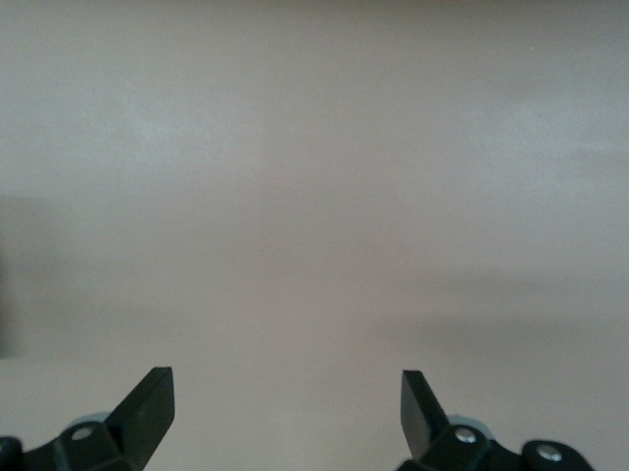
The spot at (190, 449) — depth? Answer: 23.7 inches
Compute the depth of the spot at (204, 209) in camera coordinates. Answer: 22.1 inches
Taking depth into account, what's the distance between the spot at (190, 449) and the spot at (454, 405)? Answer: 16.4 inches
